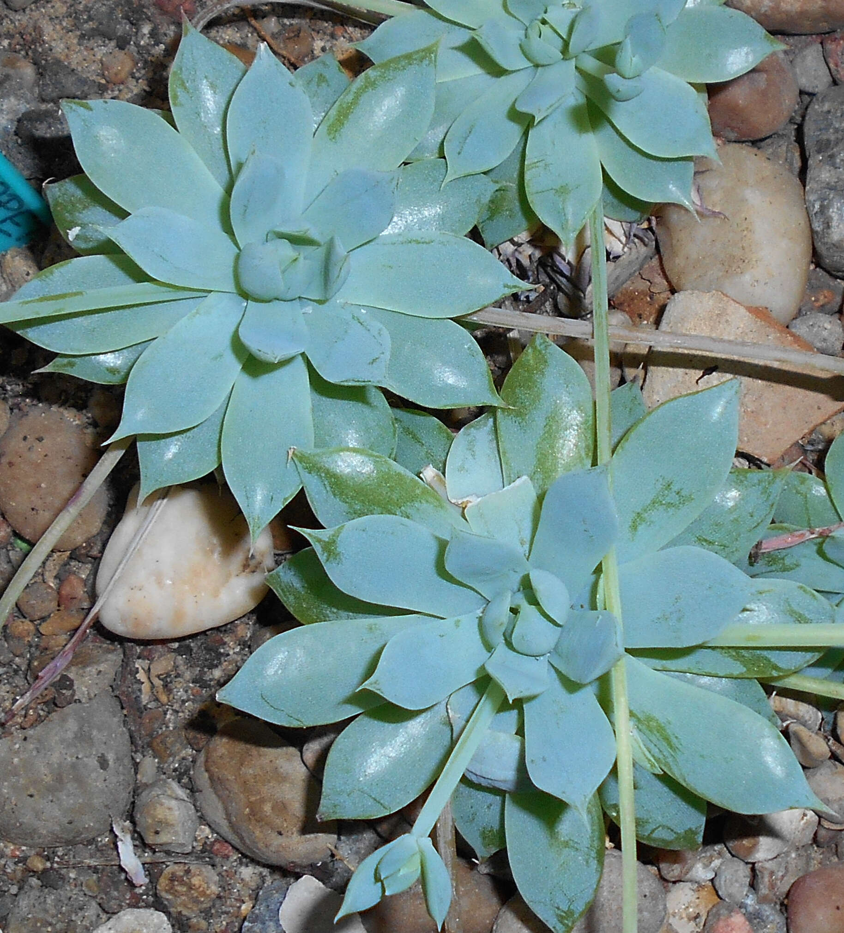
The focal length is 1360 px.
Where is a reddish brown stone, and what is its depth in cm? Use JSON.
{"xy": [755, 101], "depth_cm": 36.9}
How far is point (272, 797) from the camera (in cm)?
35.1
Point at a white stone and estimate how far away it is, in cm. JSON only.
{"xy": [742, 233], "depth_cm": 36.2}
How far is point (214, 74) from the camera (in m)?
0.298
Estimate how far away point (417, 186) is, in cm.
31.0
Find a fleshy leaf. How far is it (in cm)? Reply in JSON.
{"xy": [314, 672], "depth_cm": 28.8}
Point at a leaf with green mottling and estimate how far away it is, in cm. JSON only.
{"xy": [544, 415], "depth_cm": 29.9}
